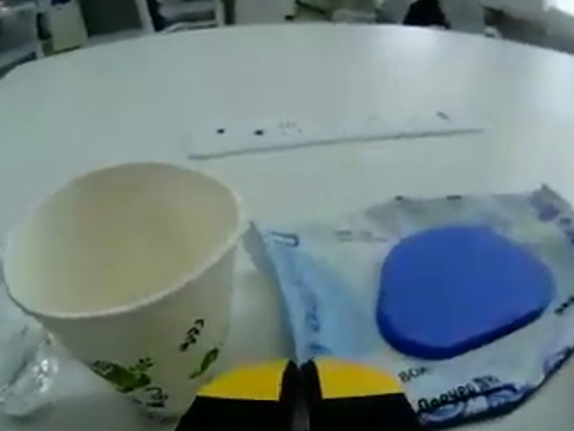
What's the distance from my viewpoint to the spot at (403, 127)?
[1] 54.0 centimeters [2] 32.8 centimeters
Answer: 2
What's nearer the camera in this picture, the paper cup at (129, 272) or the blue-disc packet at (442, 297)?
[1] the paper cup [2] the blue-disc packet
Answer: 1
Let me know the depth of the spot at (573, 217).
[1] 37.6 centimeters [2] 18.9 centimeters
Answer: 2
camera to the spot at (148, 318) distance pls
[1] 7.9 centimeters [2] 16.6 centimeters
Answer: 1
closer one? the spot at (145, 59) / the spot at (146, 376)
[1] the spot at (145, 59) [2] the spot at (146, 376)
Answer: 2
